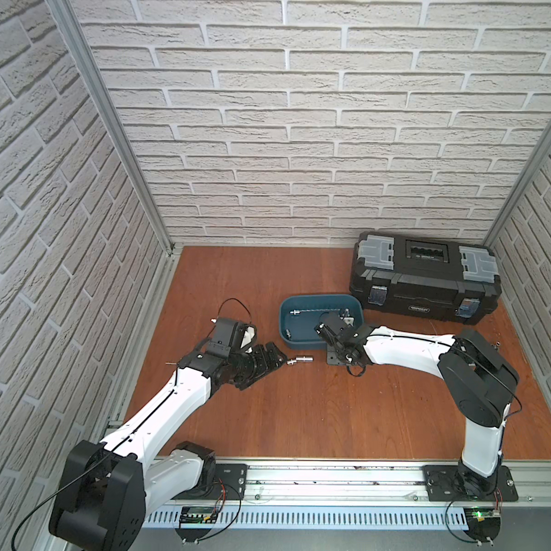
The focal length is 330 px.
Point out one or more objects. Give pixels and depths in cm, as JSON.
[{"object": "black grey toolbox", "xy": [462, 275], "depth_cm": 91.8}, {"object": "aluminium base rail", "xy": [277, 493], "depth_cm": 74.9}]
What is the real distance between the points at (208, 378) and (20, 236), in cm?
44.5
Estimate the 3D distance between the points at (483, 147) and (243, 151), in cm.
70.4
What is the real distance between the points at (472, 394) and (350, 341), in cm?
25.9
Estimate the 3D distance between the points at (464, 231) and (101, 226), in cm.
116.6
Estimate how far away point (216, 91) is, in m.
0.853
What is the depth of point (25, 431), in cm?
64.6
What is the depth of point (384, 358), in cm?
63.9
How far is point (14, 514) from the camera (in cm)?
62.9
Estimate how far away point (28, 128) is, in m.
0.637
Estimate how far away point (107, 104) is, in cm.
85.6
